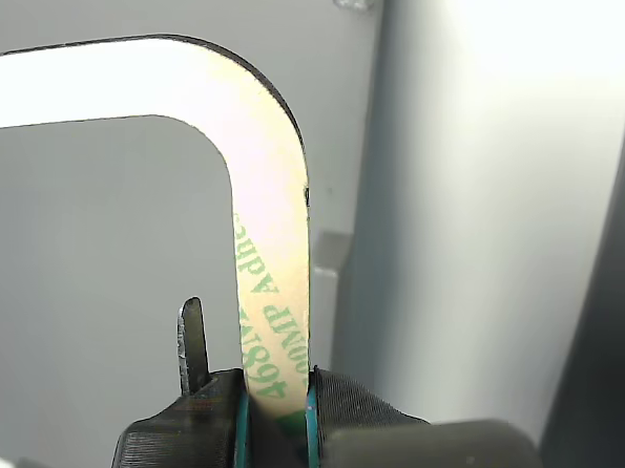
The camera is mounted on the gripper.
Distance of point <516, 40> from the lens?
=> 8.1 inches
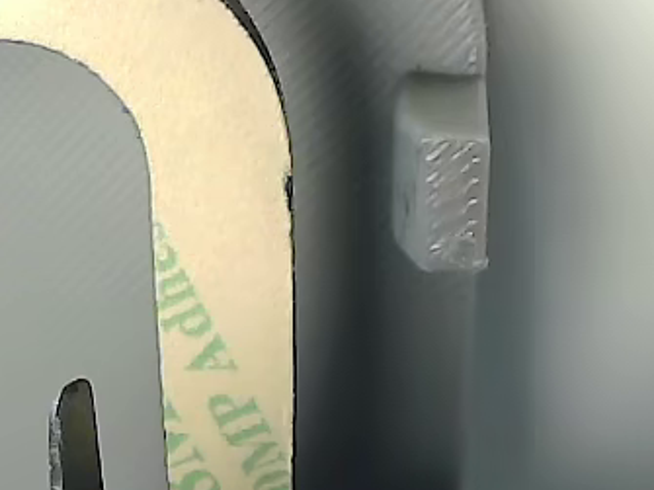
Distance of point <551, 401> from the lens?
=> 7.9 inches
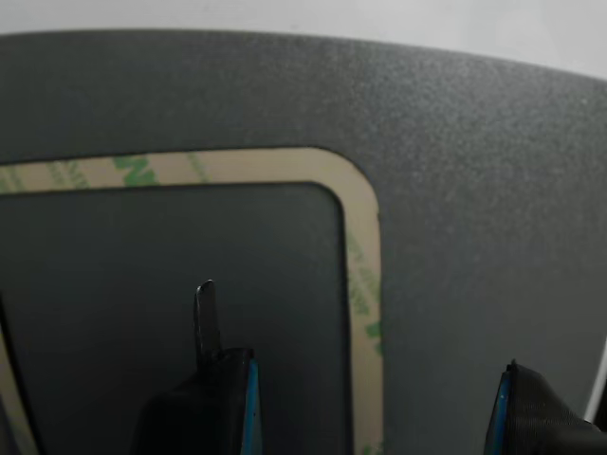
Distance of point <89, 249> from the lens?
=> 8.9 inches
